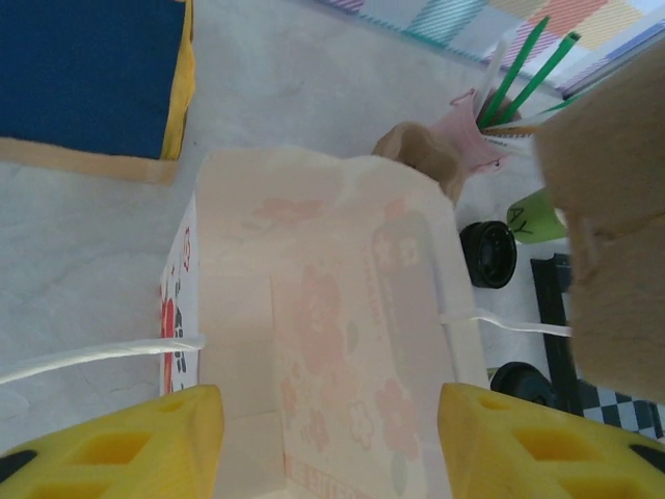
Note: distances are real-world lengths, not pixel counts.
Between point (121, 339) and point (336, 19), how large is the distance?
0.496 m

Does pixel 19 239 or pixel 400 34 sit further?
pixel 400 34

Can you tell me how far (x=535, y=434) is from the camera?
0.070m

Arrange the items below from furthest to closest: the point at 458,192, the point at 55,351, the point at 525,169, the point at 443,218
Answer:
the point at 525,169 → the point at 458,192 → the point at 55,351 → the point at 443,218

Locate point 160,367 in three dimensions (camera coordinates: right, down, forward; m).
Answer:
(-0.134, 0.094, 0.327)

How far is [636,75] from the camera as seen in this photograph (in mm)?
77

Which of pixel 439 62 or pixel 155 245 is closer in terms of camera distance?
pixel 155 245

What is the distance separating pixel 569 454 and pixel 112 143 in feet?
1.238

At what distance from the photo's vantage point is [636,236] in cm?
8.0

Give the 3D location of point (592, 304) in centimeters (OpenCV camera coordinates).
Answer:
(5.6, 1.1, 8.5)

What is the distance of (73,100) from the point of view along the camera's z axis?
0.348 metres

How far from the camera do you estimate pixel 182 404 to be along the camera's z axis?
79mm

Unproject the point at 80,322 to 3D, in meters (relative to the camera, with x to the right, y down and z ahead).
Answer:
(-0.210, 0.061, 0.345)

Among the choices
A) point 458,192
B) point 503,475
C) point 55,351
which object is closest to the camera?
point 503,475

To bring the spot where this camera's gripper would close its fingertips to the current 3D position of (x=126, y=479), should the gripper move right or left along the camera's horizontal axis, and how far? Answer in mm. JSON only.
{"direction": "left", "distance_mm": 29}

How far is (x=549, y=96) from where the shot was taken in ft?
2.606

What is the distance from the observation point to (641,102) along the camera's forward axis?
0.076 metres

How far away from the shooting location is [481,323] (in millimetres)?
556

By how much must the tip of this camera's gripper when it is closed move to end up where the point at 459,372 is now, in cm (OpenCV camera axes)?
(5.9, 1.9, 8.9)

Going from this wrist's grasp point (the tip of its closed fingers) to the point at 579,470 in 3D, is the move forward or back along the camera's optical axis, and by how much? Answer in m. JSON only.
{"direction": "back", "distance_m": 0.035}

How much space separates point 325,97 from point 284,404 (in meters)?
0.374

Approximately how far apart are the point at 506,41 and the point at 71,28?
42.4cm

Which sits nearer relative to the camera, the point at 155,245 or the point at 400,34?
the point at 155,245

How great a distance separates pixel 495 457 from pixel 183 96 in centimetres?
42.1

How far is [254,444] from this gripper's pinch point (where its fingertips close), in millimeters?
335

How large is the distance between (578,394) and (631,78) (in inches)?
23.74

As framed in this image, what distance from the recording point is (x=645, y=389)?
76mm
